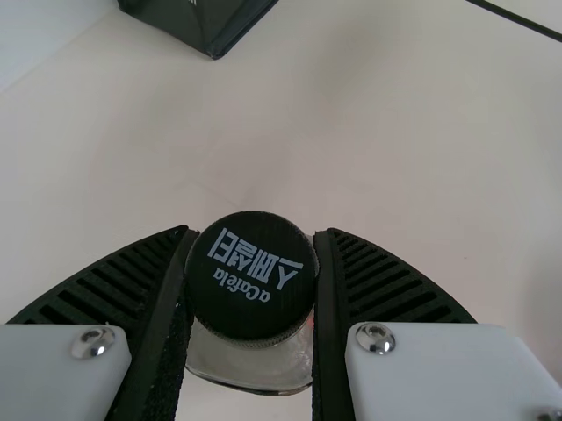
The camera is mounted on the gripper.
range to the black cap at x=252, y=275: 3.8 in
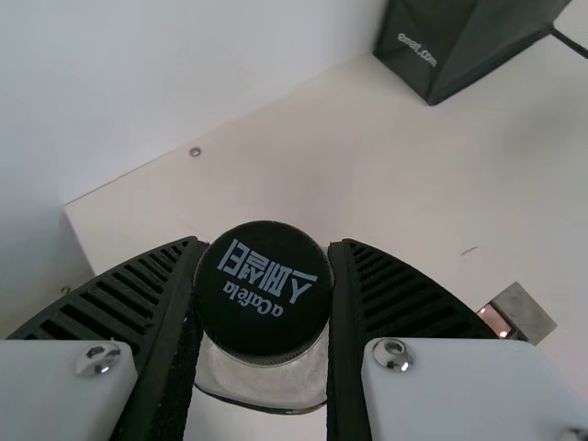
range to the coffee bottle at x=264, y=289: 3.8 in
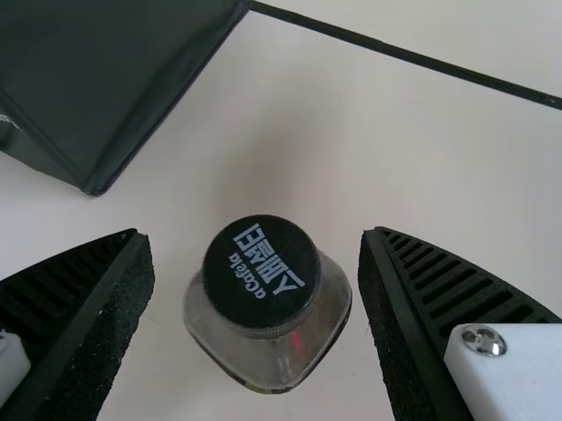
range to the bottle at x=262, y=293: 4.3 in
